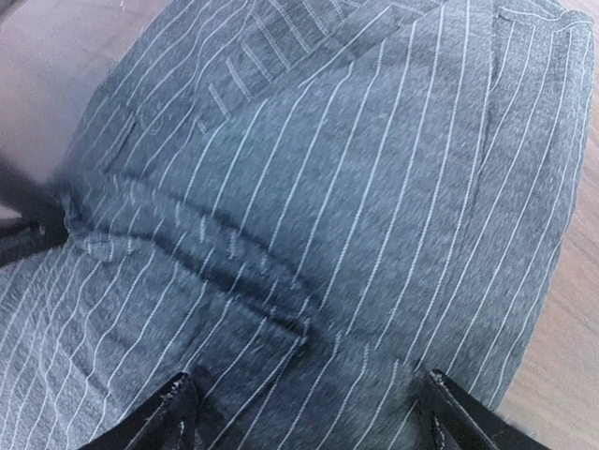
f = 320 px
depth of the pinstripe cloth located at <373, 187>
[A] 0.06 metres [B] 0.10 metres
[B]
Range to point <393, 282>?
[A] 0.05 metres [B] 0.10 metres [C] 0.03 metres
[B]
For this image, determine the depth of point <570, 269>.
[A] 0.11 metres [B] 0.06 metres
[A]
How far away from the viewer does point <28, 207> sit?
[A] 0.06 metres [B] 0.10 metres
[B]
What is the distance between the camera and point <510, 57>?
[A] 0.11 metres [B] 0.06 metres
[A]
